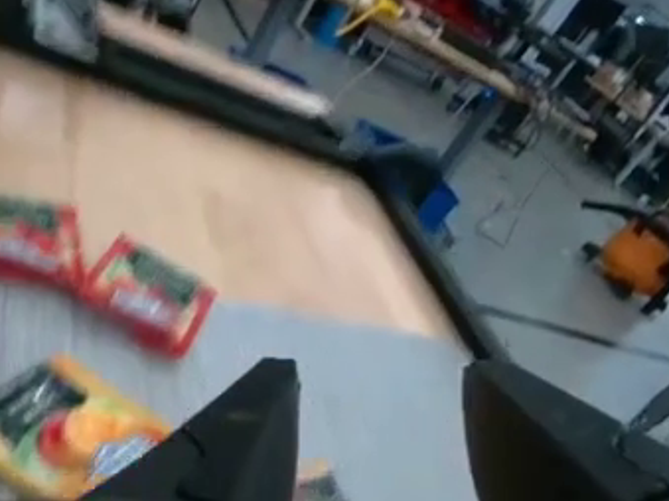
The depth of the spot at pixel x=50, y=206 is 35.4 centimeters.
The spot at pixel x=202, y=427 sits 7.4 centimeters from the camera.
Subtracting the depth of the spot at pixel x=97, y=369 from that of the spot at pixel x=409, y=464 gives 6.9 centimeters.
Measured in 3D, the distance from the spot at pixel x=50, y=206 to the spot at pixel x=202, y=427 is 31.8 centimeters.
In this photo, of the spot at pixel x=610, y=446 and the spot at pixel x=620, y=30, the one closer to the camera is the spot at pixel x=610, y=446.
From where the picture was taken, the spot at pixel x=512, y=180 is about 436.6 centimeters away.
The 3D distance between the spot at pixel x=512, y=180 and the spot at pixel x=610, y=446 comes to 447.9 centimeters.
